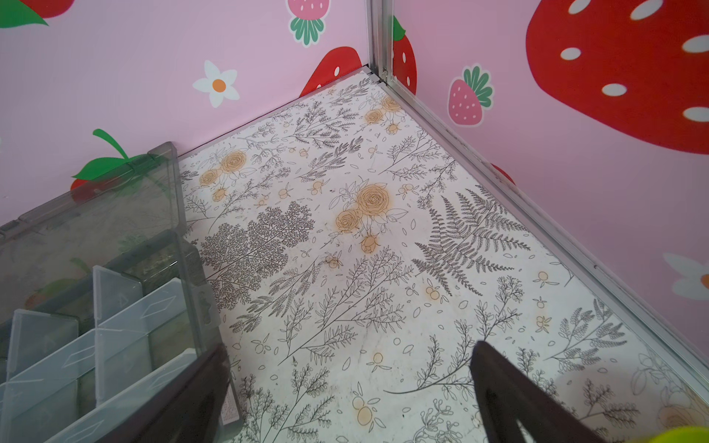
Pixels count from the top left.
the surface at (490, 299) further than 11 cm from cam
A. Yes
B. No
A.
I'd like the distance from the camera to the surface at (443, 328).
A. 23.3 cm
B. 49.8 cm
A.
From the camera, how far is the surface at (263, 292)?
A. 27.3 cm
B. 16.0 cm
A.
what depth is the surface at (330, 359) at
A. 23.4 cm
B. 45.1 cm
A.
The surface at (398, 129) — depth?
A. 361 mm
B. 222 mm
A.
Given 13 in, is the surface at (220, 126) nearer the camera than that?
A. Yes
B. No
B.
